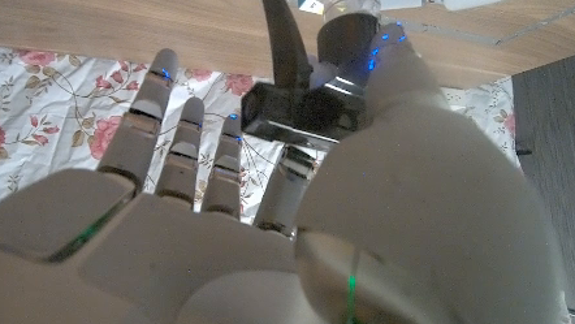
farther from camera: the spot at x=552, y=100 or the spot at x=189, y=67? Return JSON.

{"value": "spot at x=552, y=100"}

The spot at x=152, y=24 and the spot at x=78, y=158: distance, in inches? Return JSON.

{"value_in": 10}

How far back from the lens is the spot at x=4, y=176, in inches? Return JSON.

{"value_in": 17}

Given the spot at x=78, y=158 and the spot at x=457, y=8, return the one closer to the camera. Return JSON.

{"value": "spot at x=457, y=8"}

